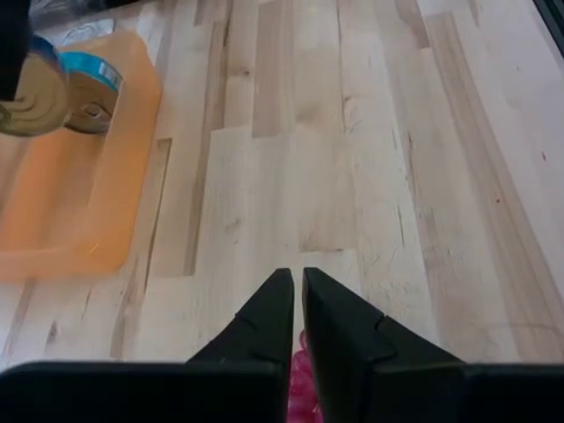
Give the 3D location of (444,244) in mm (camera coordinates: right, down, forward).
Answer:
(116, 24, 278)

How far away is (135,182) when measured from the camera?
353 mm

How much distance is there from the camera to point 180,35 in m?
0.479

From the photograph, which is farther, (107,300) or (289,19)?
(289,19)

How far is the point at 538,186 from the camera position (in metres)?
0.284

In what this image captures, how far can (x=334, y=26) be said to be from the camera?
0.420m

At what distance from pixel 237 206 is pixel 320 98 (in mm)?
136

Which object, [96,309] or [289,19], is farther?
[289,19]

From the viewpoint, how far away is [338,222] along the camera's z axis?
0.304 metres

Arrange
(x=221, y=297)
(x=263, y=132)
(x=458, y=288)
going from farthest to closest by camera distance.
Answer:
(x=263, y=132)
(x=221, y=297)
(x=458, y=288)

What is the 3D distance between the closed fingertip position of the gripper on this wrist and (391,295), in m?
0.178

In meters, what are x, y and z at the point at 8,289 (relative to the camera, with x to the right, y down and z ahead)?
(-0.259, 0.074, 0.345)

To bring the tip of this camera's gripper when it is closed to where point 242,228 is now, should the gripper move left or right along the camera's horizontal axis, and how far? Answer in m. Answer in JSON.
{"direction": "left", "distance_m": 0.038}

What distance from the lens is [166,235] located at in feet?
1.100

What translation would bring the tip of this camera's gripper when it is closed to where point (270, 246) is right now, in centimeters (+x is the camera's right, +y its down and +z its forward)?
(-1.4, 0.8, 19.8)

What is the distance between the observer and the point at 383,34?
397 millimetres

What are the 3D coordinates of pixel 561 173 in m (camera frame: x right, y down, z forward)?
(0.202, -0.028, 0.284)

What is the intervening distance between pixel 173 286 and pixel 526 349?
0.820 ft

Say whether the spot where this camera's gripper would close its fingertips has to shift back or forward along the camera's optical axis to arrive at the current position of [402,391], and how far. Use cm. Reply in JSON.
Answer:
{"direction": "back", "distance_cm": 6.0}

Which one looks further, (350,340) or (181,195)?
(181,195)

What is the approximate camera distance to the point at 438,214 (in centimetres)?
28.9

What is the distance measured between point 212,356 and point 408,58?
381mm

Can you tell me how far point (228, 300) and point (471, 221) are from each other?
0.189m

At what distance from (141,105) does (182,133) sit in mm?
49

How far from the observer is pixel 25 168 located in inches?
16.56

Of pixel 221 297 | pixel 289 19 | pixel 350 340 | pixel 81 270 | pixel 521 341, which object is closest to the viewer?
pixel 350 340

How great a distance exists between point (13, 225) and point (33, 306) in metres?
0.106
